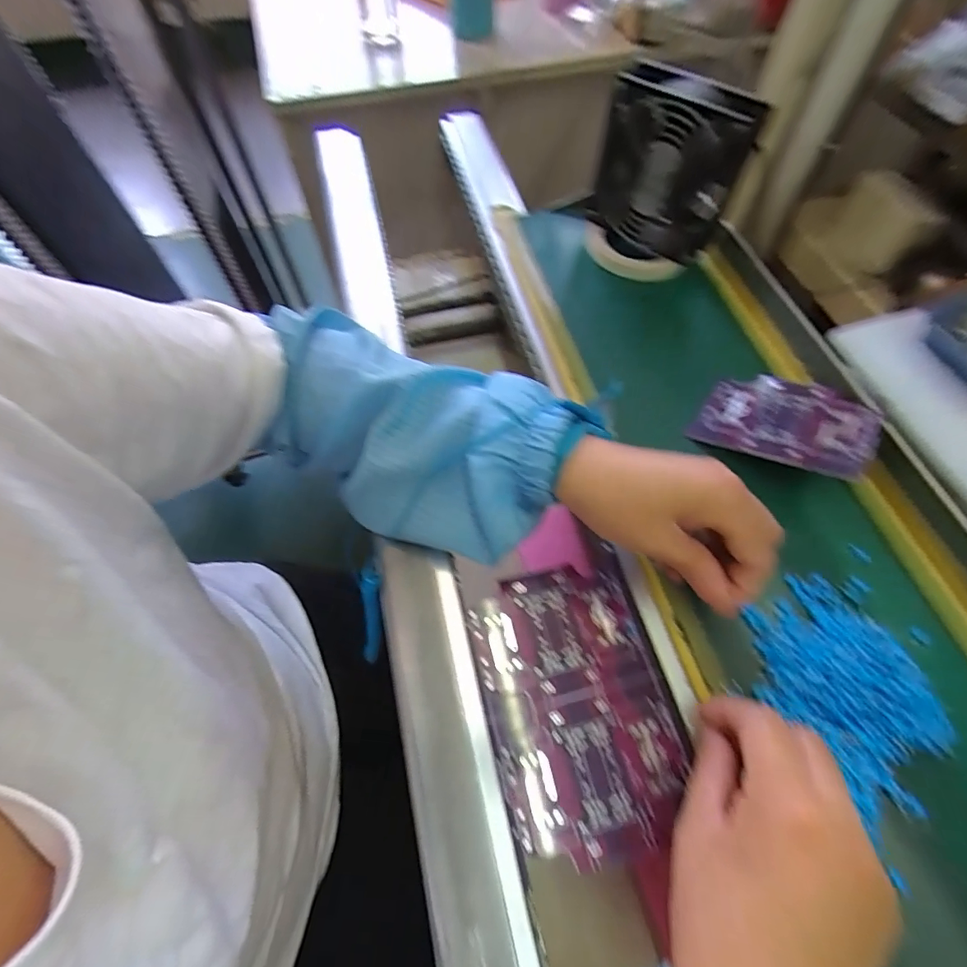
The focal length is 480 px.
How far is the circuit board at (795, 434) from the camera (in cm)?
35.8
